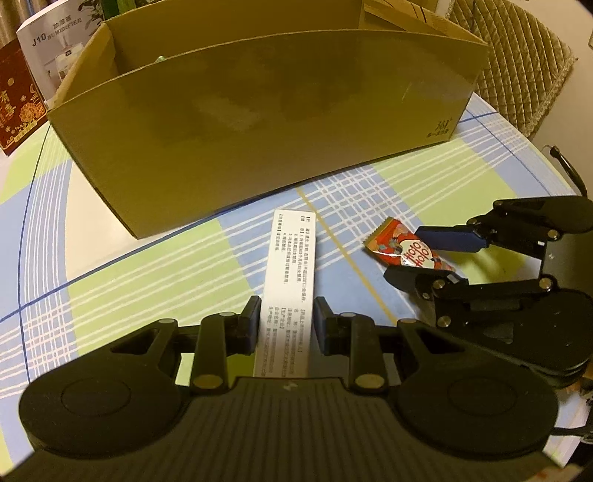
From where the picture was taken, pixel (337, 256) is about 19.7 cm away.
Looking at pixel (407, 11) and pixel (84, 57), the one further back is pixel (407, 11).
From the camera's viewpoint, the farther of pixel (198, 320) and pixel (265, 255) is pixel (265, 255).
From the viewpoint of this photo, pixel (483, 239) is 14.4 cm away.
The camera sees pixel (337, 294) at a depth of 18.2 cm.
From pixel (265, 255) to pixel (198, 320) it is 6.7 cm.
